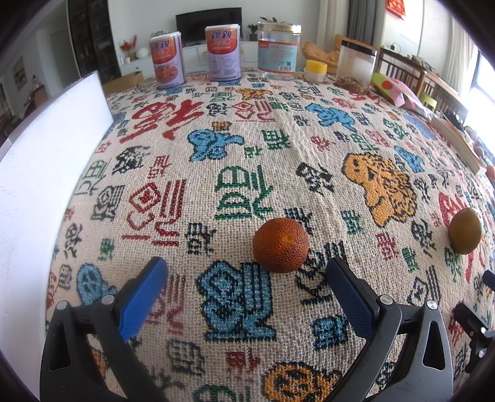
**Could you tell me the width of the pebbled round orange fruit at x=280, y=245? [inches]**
I'd estimate 1.2in.

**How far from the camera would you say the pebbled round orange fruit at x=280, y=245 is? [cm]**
Its depth is about 9.4cm.

